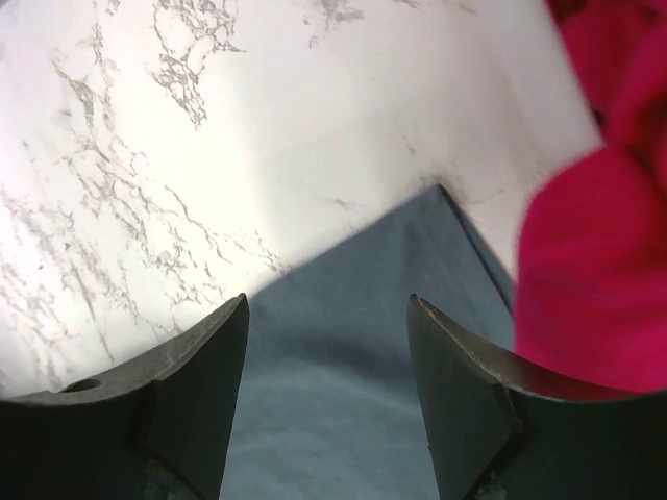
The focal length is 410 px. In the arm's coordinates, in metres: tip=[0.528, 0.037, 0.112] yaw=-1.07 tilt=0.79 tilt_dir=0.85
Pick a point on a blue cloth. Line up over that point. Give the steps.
Blue cloth: at (334, 418)
Going straight down, the gripper lands at: (380, 265)
Offset right in the picture ≈ -0.030 m
Offset up in the picture ≈ -0.103 m
Picture right, in the arm's axes = (cos(yaw), sin(yaw)) = (cos(-1.07), sin(-1.07)) = (0.480, -0.877)
Picture up, in the arm's axes = (-sin(yaw), cos(yaw)) = (0.877, 0.480)
Move = offset right × picture right + offset up × picture up = -0.030 × (0.480, -0.877) + (-0.103) × (0.877, 0.480) = (-0.105, -0.023) m
New position = tip + move = (0.528, 0.037) + (-0.105, -0.023) = (0.423, 0.014) m
Distance to move = √((-0.105)² + (-0.023)²) = 0.107 m
Already lined up (within 0.02 m)? 0.107 ≥ 0.02, so no
